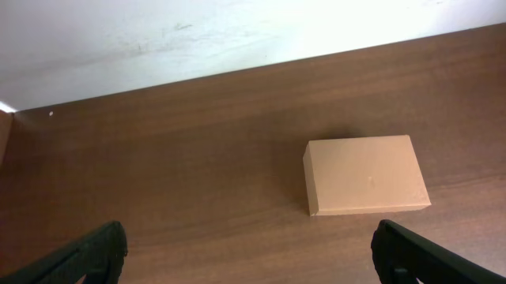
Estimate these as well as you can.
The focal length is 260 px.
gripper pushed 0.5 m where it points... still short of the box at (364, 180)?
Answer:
No
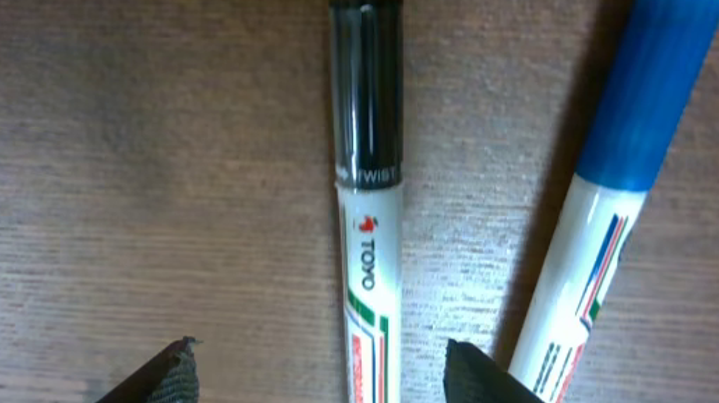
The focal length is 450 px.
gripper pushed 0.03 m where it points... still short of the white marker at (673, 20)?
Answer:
No
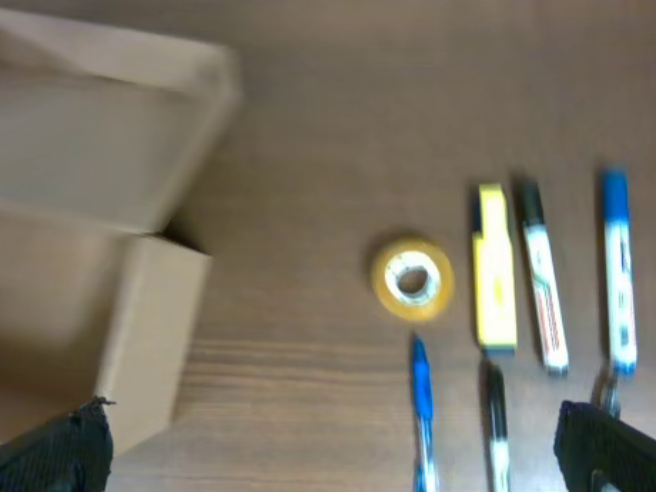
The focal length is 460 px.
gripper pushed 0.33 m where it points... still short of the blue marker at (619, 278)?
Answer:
No
